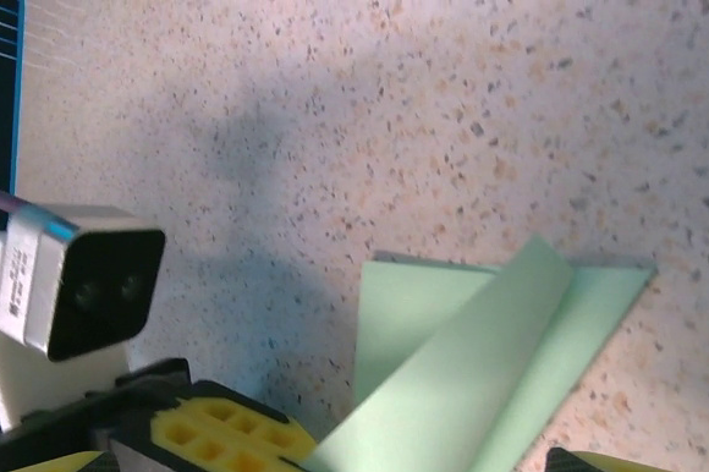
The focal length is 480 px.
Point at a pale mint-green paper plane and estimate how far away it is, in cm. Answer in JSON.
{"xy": [473, 354], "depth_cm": 12.4}
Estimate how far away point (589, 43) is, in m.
0.12
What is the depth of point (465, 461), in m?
0.13
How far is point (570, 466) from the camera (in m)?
0.09
